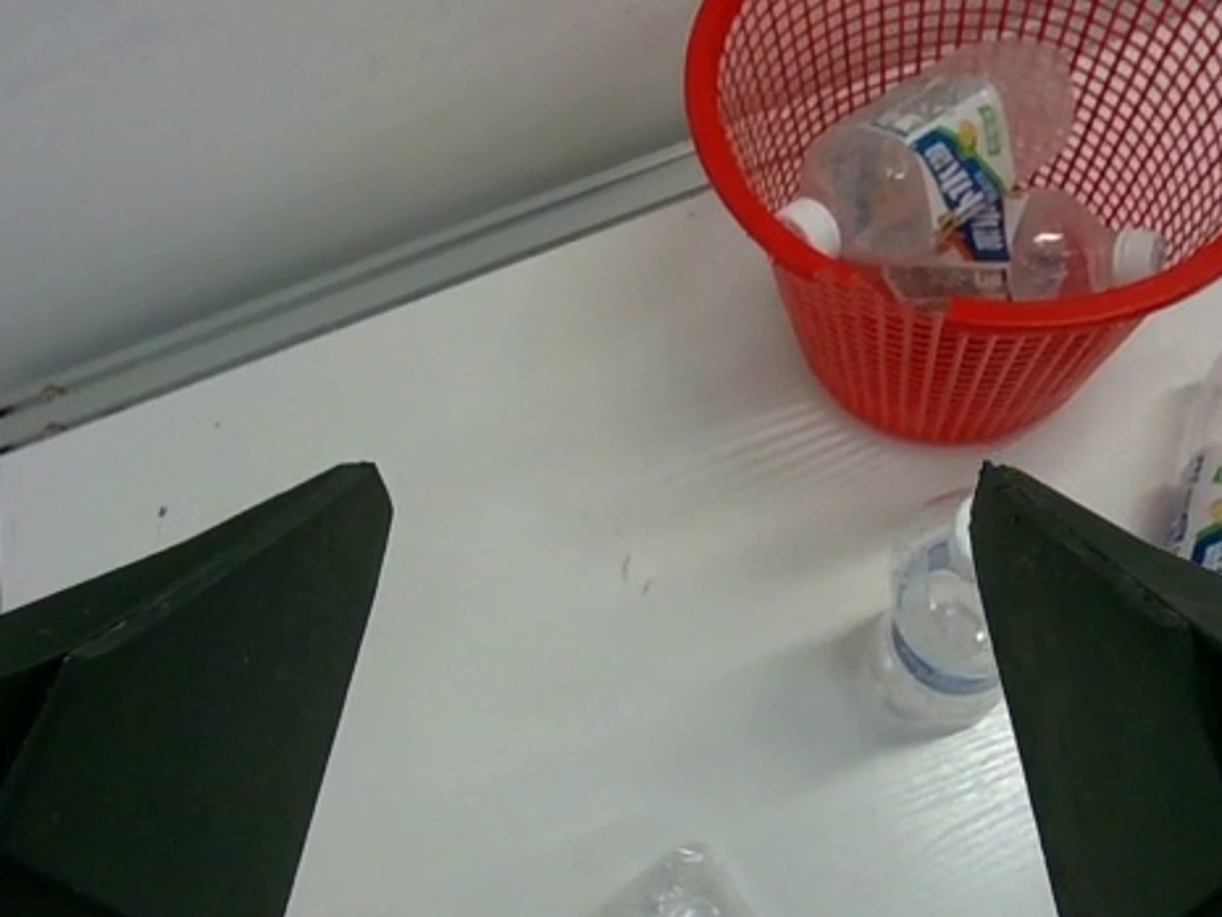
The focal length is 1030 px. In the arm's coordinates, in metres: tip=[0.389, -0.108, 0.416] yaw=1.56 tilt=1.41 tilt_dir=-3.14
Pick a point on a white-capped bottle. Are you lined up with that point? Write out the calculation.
White-capped bottle: pixel (910, 174)
Where the gripper would land if lowered straight down: (790, 826)
Error right in the picture ≈ 0.072 m
Error up in the picture ≈ 0.243 m
Picture right, in the arm's axes = (cos(yaw), sin(yaw)) = (cos(1.56), sin(1.56)) = (0.011, 1.000)
Picture up, in the arm's axes = (-sin(yaw), cos(yaw)) = (-1.000, 0.011)
Move = error right × picture right + error up × picture up = 0.072 × (0.011, 1.000) + 0.243 × (-1.000, 0.011) = (-0.242, 0.075) m
Goal = tip + move = (0.389, -0.108) + (-0.242, 0.075) = (0.147, -0.033) m
Length of the move = √((-0.242)² + 0.075²) = 0.253 m
Lined up (within 0.02 m)? 0.253 ≥ 0.02, so no
